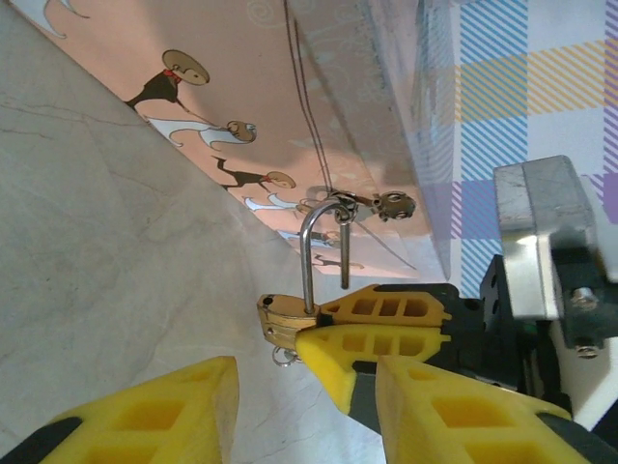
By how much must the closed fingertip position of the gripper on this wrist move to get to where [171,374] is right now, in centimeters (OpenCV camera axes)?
(-2.8, -0.6, -1.4)

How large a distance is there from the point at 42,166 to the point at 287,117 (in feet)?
0.223

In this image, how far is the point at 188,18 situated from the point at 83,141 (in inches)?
2.07

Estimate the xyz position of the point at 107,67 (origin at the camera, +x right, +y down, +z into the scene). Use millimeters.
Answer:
(-56, -47, 106)

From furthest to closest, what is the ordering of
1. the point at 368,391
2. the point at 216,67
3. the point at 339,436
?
the point at 339,436 > the point at 368,391 > the point at 216,67

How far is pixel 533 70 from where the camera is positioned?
52.9cm

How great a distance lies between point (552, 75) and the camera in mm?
520

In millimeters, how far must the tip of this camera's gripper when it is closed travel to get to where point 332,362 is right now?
67

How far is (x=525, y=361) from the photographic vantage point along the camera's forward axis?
0.143 m

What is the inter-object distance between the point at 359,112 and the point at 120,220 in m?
0.083

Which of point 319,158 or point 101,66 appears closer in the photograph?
point 101,66

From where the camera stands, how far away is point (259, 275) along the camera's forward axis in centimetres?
20.0

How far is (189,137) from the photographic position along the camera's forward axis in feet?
0.439

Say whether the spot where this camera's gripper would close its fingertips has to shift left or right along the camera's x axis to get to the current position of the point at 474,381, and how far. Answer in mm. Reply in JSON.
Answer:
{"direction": "right", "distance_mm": 33}

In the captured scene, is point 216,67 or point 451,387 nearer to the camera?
point 451,387

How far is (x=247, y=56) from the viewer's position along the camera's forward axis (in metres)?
0.090

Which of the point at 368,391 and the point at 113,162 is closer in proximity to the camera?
the point at 113,162

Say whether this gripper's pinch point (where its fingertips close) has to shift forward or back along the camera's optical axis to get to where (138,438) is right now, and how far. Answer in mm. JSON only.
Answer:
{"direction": "back", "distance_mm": 35}

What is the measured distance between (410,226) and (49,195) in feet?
0.438

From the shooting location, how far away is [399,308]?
16.8cm

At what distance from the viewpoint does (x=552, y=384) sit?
133 millimetres

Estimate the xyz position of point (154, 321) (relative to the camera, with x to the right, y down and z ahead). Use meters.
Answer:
(-0.053, 0.032, 0.136)

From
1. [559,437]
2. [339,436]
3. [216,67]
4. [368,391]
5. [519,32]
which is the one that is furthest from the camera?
[519,32]

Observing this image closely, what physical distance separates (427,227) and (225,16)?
0.390 feet

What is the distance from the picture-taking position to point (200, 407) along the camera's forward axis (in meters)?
0.066

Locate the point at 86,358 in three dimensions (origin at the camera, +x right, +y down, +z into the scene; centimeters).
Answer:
(-6.5, 3.7, 11.2)

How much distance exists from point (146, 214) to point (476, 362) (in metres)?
0.130
